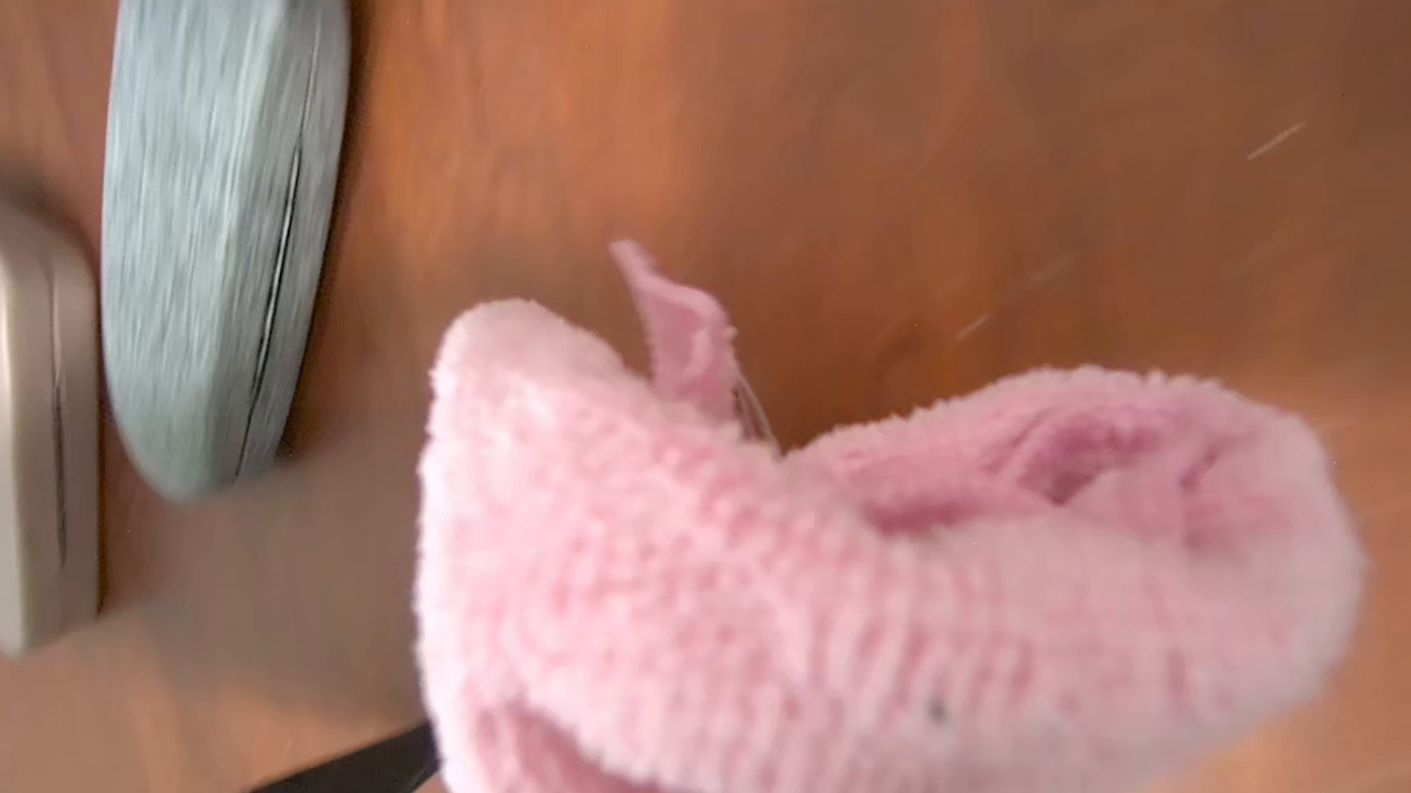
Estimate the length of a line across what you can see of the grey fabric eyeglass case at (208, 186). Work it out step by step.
Real span ≈ 5.9 cm
Endpoints: (105, 176), (332, 198)
Apparent span = √((332 − 105)² + (198 − 176)²) = 228 px
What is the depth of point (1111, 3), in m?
0.128
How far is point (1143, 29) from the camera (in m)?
0.127
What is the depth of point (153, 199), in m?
0.186
